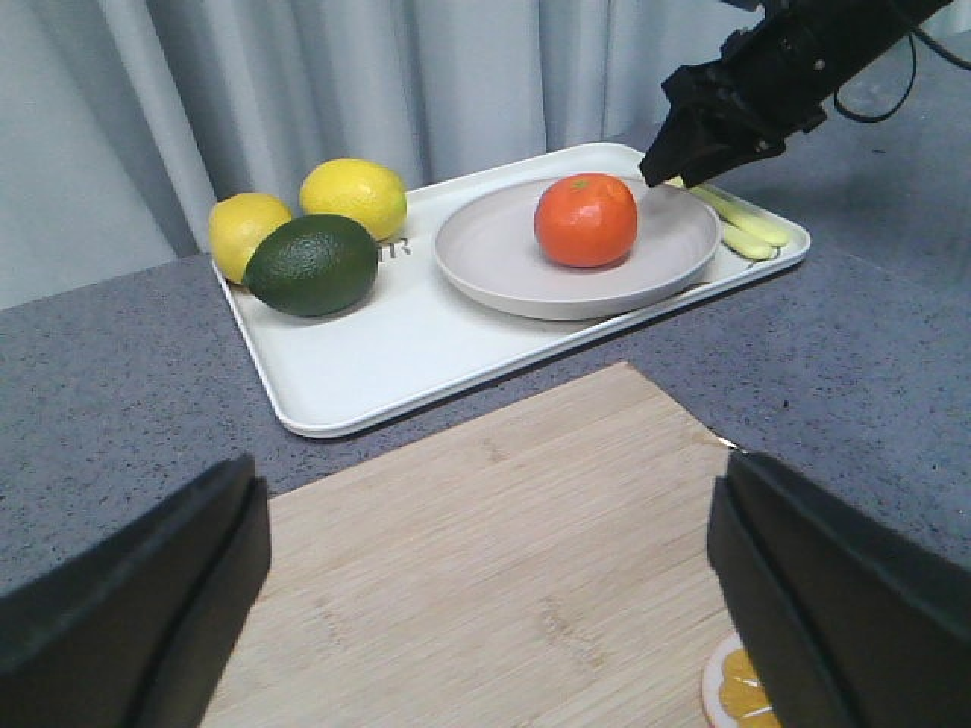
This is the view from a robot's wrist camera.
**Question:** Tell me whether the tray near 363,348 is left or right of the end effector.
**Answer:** That's left.

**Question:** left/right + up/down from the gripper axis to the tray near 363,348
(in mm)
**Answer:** Move the gripper 73 mm left and 103 mm down.

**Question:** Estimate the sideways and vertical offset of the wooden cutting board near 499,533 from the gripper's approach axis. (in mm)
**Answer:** You'd move 9 mm right and 123 mm down.

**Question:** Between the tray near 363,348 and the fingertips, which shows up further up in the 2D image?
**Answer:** In the 2D image, the tray near 363,348 appears further up.

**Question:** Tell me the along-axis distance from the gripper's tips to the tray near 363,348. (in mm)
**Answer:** Around 345 mm to go.

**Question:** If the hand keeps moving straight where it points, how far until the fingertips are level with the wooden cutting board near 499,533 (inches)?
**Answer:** Around 6.9 in to go.

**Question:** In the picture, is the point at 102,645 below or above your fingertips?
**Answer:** In the picture, the point at 102,645 is below the fingertips.

